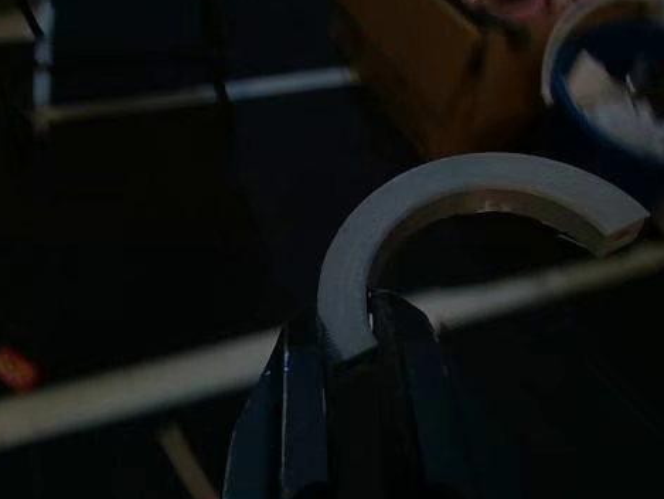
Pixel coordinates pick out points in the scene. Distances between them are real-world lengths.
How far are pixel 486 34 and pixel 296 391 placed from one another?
2.876 ft

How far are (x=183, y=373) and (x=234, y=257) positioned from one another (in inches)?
8.32

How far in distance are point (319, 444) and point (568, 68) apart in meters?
0.956

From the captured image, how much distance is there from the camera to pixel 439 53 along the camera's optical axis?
923 mm

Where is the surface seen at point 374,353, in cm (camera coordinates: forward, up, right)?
(8.6, -1.5, 0.6)

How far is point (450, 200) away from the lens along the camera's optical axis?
0.345 feet

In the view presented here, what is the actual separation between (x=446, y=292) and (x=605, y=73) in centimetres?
43.5

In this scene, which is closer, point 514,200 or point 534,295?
point 514,200

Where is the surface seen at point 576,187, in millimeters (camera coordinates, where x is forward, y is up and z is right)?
(98, 10, 41)

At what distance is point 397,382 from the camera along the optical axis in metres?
0.080

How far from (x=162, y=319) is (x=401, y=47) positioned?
0.611 meters

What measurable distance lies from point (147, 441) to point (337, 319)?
2.558ft

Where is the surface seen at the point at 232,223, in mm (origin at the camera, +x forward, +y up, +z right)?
(996, 46, -172)

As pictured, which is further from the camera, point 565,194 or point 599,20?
point 599,20

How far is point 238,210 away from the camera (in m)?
1.014

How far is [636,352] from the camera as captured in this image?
89.8 cm

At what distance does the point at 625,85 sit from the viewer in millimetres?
923

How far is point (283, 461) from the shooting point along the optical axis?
0.069 meters

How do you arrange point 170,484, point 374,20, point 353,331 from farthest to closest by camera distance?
point 374,20 > point 170,484 > point 353,331

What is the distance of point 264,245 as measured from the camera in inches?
38.22

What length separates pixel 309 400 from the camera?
7.7cm

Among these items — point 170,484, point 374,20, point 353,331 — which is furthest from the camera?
point 374,20

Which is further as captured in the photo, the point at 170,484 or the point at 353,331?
the point at 170,484
